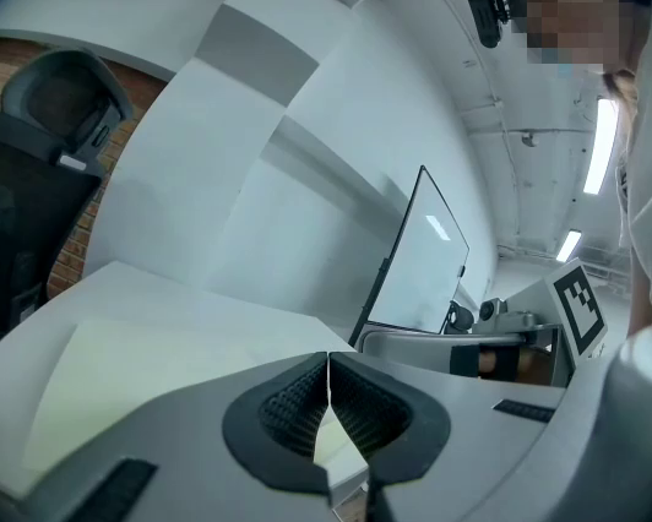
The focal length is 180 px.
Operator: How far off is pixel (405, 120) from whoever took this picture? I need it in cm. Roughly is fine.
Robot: Roughly 98 cm from the viewpoint.
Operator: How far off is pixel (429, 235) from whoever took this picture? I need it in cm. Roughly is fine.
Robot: About 104 cm from the camera.
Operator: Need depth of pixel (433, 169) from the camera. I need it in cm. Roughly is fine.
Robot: 125 cm from the camera.
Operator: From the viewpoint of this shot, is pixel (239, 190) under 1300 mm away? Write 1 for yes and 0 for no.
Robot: 1
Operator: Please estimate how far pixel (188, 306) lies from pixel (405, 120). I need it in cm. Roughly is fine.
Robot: Just about 147 cm.
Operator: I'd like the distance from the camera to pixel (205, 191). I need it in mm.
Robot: 503 mm or so.
